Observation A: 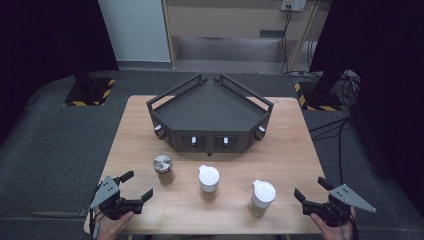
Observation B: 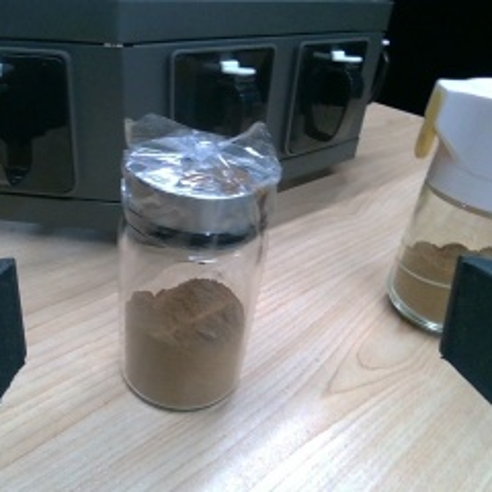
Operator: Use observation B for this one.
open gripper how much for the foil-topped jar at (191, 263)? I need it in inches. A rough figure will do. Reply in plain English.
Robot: 2 in
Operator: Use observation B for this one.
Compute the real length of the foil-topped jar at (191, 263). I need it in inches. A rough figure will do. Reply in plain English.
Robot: It comes to about 5 in.
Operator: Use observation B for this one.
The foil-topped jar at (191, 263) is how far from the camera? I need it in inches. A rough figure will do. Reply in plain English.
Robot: Depth: 6 in.
